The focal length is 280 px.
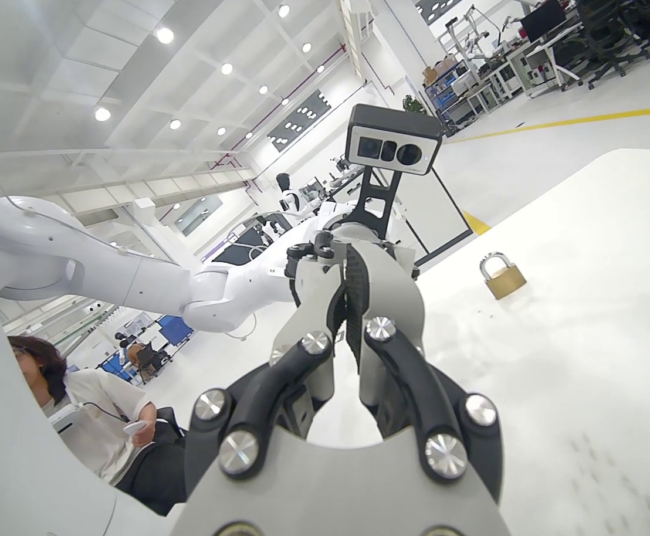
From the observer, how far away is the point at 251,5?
12.318 ft

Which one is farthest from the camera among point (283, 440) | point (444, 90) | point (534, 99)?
point (444, 90)

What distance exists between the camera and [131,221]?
509.3 cm

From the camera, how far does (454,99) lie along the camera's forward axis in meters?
5.571

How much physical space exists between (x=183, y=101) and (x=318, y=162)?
280.6cm

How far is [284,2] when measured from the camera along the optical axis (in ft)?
13.657

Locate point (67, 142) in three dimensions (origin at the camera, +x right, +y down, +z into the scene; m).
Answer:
(-3.588, -1.743, 3.674)

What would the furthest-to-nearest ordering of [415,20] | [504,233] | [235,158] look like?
1. [235,158]
2. [415,20]
3. [504,233]

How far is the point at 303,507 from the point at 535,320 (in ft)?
1.140

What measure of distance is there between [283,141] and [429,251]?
5.199 meters

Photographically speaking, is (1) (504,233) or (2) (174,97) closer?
(1) (504,233)

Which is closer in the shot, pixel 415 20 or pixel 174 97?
pixel 174 97

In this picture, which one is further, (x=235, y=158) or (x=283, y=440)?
(x=235, y=158)

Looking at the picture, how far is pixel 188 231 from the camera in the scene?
629.2cm

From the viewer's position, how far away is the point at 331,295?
4.37 inches

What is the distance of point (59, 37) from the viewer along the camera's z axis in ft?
8.297

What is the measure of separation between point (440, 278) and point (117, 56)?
4602 mm

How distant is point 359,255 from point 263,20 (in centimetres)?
565.3

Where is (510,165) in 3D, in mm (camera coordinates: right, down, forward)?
(2019, -1117, 2878)

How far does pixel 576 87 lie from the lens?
11.299 feet

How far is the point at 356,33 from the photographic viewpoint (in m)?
5.368

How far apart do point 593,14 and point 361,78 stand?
4344mm

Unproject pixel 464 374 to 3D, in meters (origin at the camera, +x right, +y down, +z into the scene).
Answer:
(0.161, 0.120, 0.311)
